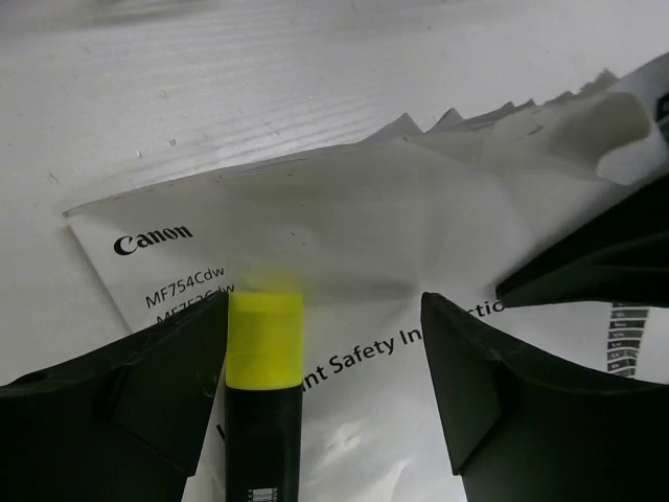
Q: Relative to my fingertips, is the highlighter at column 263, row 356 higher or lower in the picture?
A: lower
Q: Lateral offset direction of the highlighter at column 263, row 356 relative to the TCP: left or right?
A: left
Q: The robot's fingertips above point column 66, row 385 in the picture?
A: yes
